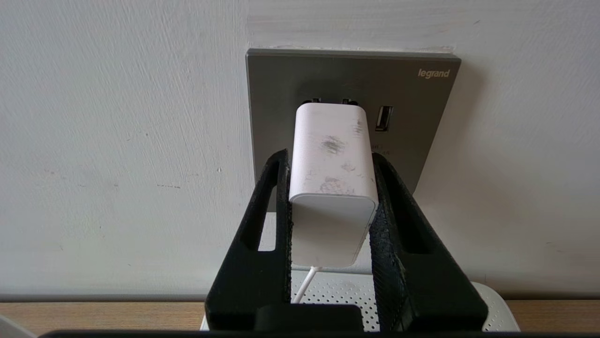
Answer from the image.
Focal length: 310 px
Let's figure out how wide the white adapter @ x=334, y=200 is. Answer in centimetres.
around 2.7 centimetres
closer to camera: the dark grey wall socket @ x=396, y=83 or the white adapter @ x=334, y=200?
the white adapter
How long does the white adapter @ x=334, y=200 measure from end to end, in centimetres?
around 6.5 centimetres
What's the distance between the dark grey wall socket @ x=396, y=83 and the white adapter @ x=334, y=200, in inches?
around 2.4 inches
